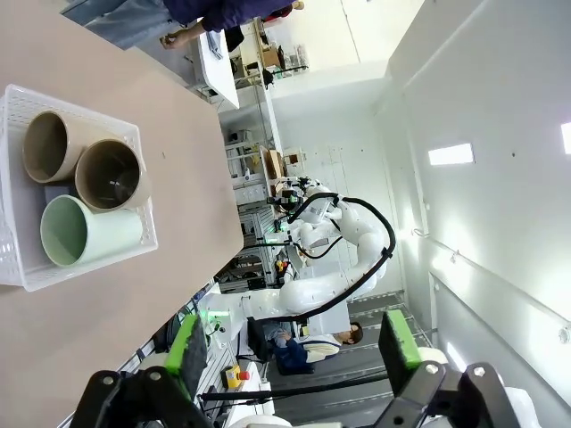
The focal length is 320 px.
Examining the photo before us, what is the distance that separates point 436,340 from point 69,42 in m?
4.979

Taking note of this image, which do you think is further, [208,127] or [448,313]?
[448,313]

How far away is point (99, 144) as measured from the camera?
0.336 m

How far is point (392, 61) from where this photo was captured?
394.8cm

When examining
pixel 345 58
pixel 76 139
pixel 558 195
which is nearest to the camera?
pixel 76 139

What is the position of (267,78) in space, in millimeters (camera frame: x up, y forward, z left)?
(1854, 4015, 238)

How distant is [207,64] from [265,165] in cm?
129.2

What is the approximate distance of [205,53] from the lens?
128.0cm

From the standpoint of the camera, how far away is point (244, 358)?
1.407 metres

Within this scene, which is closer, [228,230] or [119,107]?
[119,107]

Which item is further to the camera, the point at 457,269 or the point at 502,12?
the point at 457,269

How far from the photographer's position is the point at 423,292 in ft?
14.730

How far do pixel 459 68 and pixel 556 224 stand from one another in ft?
5.612

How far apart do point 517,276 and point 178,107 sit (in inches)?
106.95

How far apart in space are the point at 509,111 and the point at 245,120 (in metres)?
3.335

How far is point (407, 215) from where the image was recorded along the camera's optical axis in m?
4.600

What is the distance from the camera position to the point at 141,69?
0.658 metres

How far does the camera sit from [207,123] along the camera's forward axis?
3.611 ft

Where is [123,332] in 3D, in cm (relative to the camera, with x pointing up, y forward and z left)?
(-18.6, 46.3, 26.5)

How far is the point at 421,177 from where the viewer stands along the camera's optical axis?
3981mm

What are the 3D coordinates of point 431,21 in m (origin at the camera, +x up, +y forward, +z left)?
(2.050, 2.685, -1.521)

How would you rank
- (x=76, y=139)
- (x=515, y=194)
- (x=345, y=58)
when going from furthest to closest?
(x=345, y=58) > (x=515, y=194) > (x=76, y=139)

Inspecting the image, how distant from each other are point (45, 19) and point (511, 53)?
2.651m
